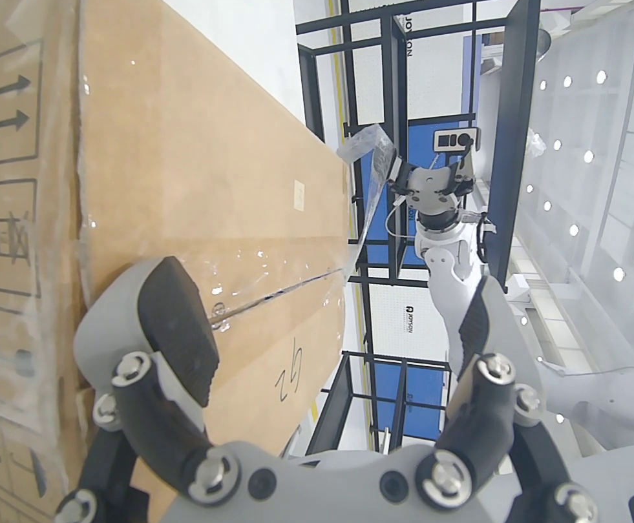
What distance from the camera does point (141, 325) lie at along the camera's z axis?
0.08m

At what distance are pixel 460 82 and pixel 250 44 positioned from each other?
2618mm

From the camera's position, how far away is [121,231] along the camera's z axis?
0.10m

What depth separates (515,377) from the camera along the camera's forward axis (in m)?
0.08

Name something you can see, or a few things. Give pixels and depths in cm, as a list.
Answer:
- box [193,146]: 12.8 cm
- tape [378,176]: 42.2 cm

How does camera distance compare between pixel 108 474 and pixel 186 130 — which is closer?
pixel 108 474

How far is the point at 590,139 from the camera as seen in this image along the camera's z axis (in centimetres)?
449.7

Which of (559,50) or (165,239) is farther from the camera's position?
(559,50)

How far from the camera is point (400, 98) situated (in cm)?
107.2

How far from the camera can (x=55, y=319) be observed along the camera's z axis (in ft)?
0.29

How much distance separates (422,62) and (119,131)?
2.98 metres

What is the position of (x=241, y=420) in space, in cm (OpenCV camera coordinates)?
(-4.1, 8.7, 16.7)

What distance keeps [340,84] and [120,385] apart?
301.7cm

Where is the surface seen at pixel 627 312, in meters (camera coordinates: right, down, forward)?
(4.374, 0.709, 3.954)

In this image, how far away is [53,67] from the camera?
8.1cm

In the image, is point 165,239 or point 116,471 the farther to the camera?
point 165,239

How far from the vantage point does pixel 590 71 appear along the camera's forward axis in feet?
14.38

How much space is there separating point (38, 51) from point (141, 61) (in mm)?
29
